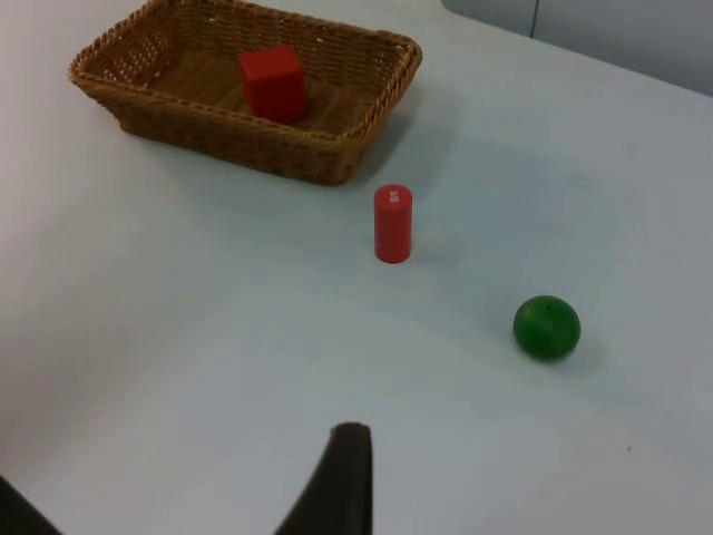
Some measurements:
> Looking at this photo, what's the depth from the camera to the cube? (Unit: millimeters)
~597 millimetres
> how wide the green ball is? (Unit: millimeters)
~43 millimetres
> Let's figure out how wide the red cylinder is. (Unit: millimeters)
~28 millimetres
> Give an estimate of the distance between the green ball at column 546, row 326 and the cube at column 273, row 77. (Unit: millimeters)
~322 millimetres
